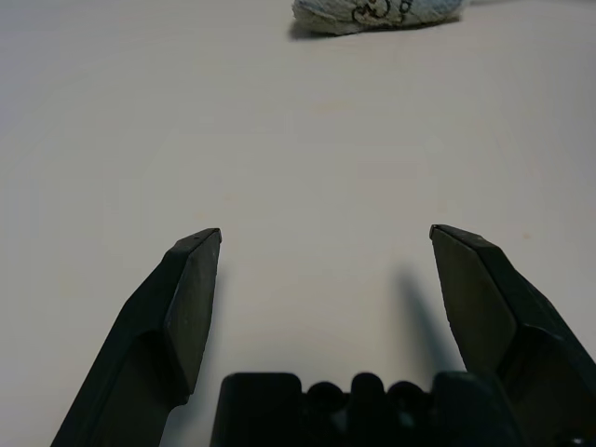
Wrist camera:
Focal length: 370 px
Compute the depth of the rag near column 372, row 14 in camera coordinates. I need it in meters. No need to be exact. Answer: 0.32
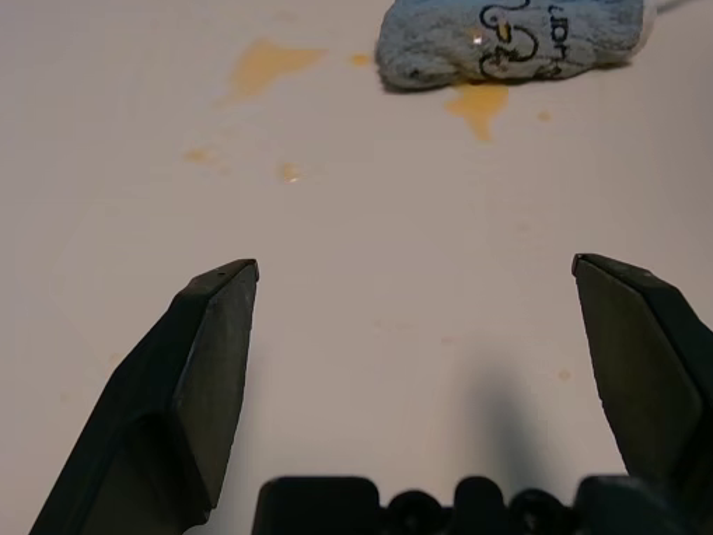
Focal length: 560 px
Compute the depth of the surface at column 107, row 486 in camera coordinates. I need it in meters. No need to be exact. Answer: 0.06
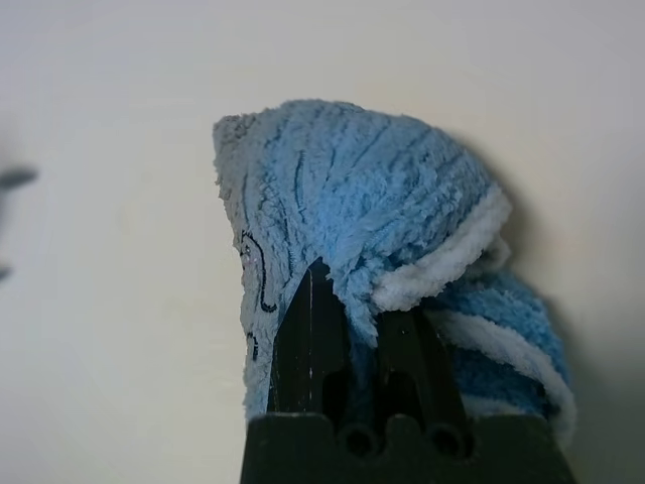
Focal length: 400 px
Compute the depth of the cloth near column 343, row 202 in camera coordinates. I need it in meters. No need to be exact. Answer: 0.11
